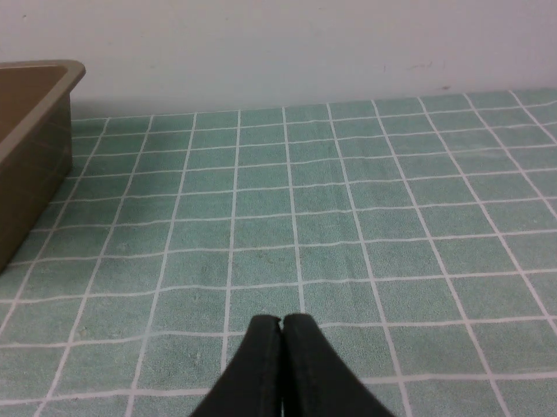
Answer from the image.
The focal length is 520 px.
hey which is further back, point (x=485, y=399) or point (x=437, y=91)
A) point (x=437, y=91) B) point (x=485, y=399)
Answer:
A
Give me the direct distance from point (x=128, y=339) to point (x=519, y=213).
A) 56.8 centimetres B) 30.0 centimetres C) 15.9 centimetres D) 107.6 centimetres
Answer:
B
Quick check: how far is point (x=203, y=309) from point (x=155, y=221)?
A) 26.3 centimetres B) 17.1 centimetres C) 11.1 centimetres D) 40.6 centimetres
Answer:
C
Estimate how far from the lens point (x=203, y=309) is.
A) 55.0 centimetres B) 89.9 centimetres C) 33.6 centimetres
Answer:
C
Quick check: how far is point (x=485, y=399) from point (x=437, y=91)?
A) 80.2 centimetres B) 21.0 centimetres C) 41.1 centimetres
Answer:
C
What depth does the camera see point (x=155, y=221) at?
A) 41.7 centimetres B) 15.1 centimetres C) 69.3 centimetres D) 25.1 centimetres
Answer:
A
